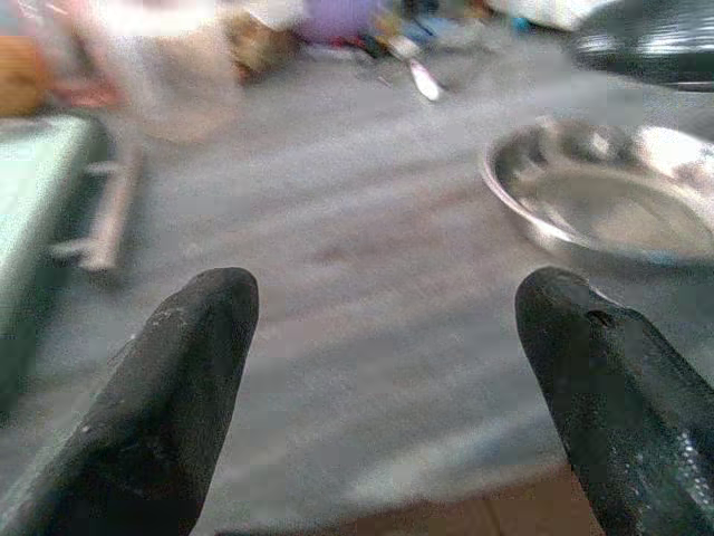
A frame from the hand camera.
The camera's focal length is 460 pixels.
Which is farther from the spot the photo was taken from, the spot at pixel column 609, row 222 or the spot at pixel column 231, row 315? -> the spot at pixel column 609, row 222
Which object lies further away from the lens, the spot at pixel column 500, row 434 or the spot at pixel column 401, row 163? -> the spot at pixel column 401, row 163
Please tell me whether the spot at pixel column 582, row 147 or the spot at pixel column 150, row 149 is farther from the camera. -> the spot at pixel column 150, row 149
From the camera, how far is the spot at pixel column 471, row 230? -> 23.0 cm
